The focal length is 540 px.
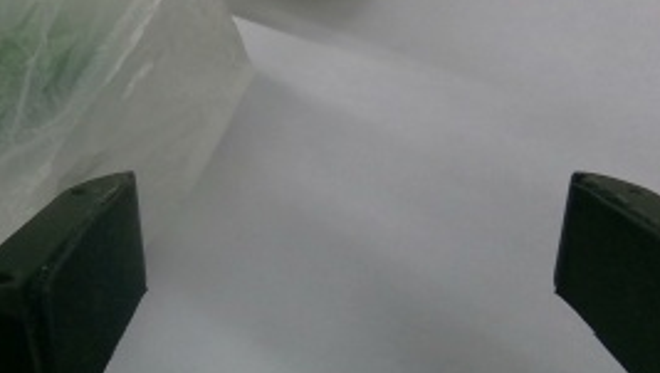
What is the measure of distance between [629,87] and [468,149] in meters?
0.058

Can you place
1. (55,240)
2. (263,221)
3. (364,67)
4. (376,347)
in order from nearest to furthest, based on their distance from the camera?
(55,240), (376,347), (263,221), (364,67)

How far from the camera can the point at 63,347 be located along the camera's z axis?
0.070 m

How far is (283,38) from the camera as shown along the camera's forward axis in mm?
207

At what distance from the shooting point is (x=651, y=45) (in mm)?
186

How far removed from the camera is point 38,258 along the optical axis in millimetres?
70

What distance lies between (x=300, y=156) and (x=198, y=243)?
43 mm

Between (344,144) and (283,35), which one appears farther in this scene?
(283,35)

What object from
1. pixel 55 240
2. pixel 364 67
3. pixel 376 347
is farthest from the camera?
pixel 364 67

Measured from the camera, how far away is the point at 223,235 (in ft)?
0.543

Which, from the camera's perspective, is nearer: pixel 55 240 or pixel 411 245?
pixel 55 240

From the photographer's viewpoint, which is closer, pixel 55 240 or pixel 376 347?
pixel 55 240

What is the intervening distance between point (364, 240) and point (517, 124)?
6.4cm

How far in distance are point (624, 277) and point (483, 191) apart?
8.1cm

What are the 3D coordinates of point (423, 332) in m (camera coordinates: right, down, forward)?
(0.025, 0.039, 0.144)

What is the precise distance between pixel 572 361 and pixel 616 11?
0.429 feet

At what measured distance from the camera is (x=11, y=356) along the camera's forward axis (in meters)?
0.066

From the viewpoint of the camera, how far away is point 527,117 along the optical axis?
175 mm

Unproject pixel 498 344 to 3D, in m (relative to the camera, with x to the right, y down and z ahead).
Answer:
(0.044, 0.041, 0.140)

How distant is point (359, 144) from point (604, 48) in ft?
0.304

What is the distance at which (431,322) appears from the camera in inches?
5.72

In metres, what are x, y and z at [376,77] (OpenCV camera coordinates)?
(0.017, -0.039, 0.192)

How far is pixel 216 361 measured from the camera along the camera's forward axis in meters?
0.146
